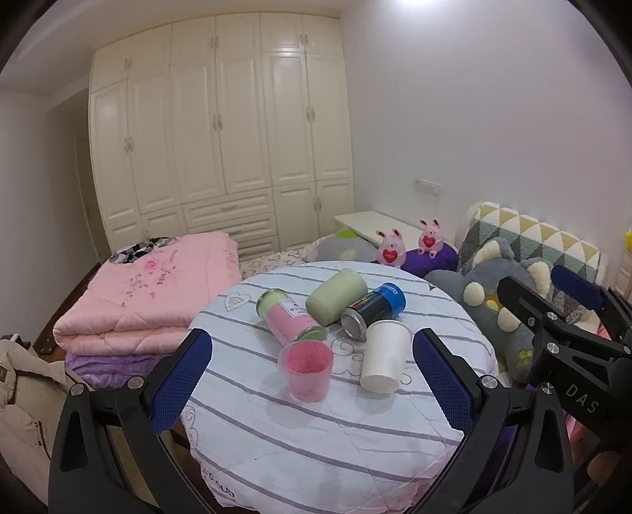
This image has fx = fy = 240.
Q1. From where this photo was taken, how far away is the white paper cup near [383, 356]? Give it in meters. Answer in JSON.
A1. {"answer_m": 0.287}

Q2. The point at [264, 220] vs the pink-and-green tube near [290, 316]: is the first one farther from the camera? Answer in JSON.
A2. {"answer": true}

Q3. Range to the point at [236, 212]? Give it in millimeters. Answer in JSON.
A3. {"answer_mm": 2004}

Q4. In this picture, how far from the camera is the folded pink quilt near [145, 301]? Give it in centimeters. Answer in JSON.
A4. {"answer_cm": 80.9}

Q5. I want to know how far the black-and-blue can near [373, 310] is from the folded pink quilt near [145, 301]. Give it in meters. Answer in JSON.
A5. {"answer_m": 0.884}

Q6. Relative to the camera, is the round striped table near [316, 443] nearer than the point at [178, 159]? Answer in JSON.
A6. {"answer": true}

